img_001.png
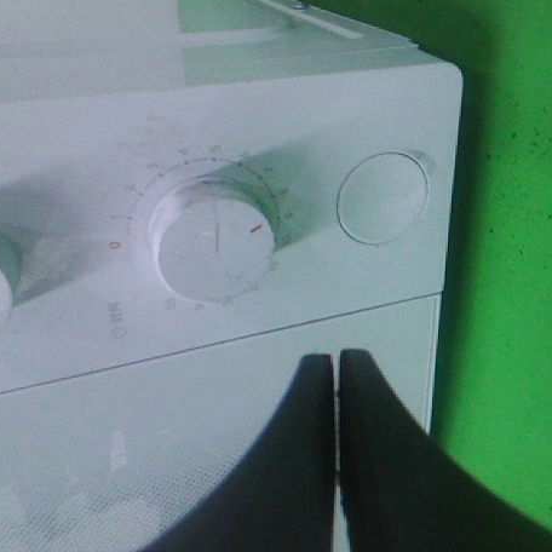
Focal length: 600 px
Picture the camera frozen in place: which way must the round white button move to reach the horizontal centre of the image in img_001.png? left
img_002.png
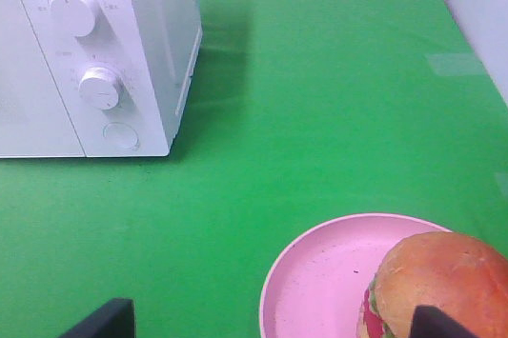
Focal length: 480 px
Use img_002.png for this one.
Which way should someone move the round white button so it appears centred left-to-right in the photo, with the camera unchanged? right
